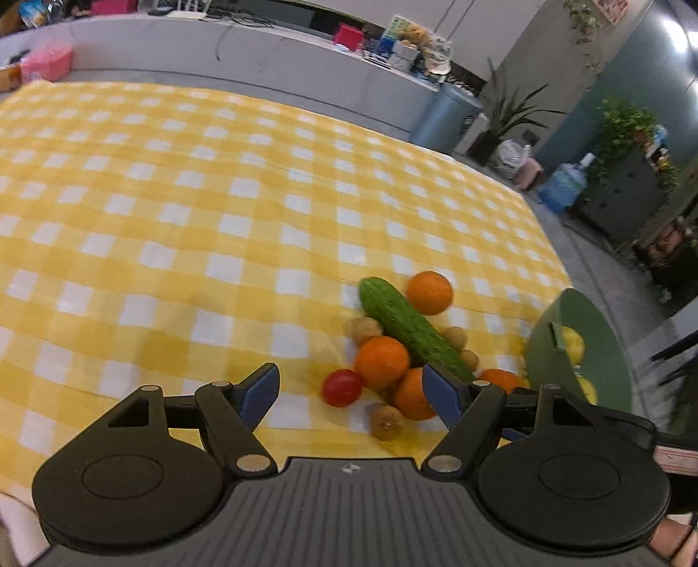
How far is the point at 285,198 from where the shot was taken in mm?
339

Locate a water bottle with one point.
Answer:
(562, 186)

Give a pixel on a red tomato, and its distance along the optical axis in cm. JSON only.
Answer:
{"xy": [343, 387], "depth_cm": 22.4}

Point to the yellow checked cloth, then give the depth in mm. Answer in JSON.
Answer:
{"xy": [175, 210], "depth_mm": 271}

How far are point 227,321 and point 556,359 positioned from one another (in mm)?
307

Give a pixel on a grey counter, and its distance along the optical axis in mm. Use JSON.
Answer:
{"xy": [262, 57], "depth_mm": 1214}

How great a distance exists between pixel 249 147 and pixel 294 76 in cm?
130.2

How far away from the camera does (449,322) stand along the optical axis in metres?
0.33

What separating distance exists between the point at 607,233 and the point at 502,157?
5.569 feet

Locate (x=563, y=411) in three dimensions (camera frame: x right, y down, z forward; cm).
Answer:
(6.1, 3.4, 7.5)

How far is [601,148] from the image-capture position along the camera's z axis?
185.2cm

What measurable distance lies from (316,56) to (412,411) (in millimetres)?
1597

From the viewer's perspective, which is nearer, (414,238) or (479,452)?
(479,452)

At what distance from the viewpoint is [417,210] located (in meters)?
0.44

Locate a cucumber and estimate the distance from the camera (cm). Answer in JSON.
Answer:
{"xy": [410, 334], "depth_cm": 26.2}

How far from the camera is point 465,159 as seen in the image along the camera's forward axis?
1805mm

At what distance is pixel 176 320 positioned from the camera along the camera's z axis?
0.22m

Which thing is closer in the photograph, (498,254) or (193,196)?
(193,196)

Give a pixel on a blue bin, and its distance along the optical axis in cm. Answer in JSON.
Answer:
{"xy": [445, 116], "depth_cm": 139.7}

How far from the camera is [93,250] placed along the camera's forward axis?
0.21 metres

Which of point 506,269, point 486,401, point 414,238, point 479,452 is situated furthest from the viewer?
point 506,269

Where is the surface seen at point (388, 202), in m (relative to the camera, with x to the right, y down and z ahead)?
(0.049, -0.116, 0.414)

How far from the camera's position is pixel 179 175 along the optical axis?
11.66 inches
